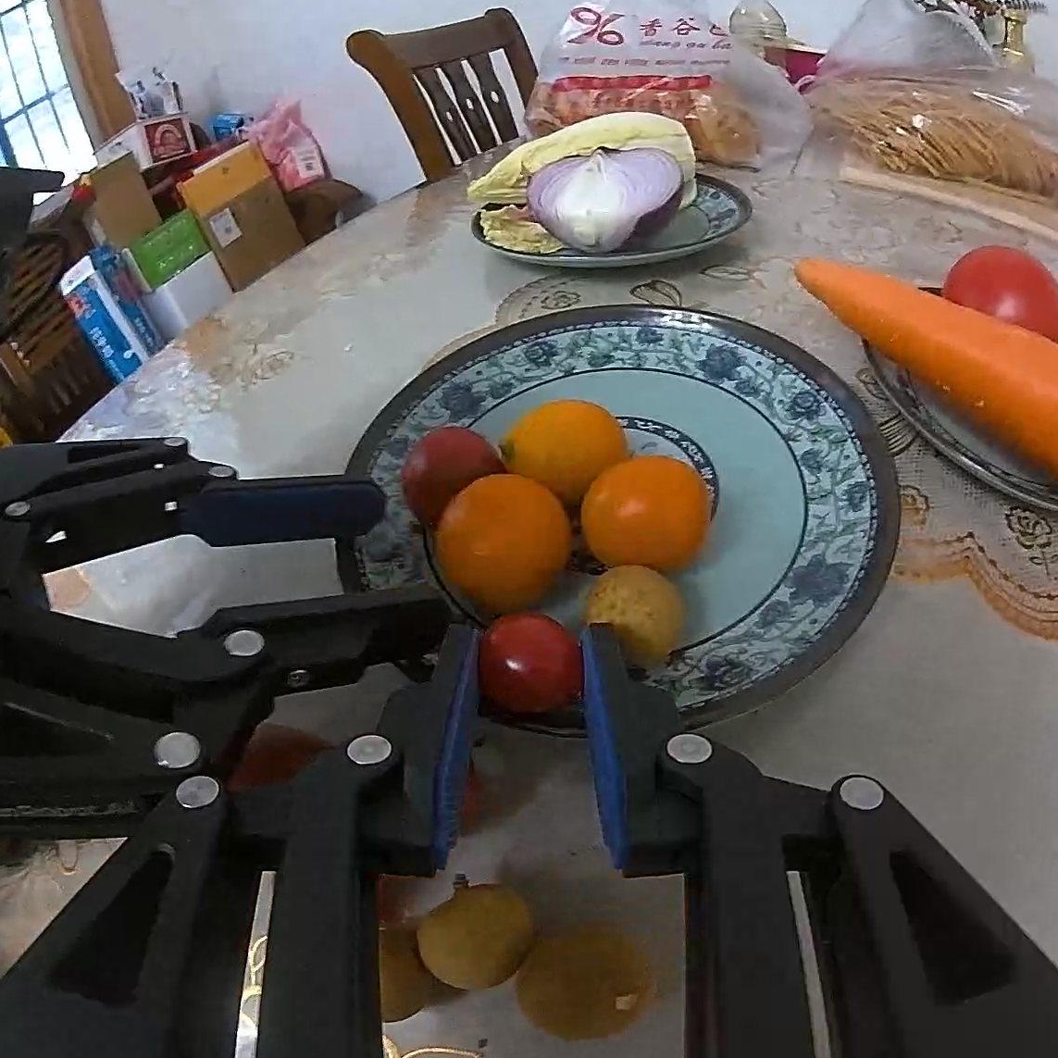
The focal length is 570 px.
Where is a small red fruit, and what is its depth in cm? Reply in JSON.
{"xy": [454, 455], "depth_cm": 16.3}
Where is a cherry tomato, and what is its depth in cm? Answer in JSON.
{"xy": [531, 668], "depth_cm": 11.5}
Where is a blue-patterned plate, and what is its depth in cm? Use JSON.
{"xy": [793, 460], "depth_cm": 17.5}
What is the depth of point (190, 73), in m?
1.371
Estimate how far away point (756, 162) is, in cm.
41.1
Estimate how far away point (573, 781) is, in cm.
12.7
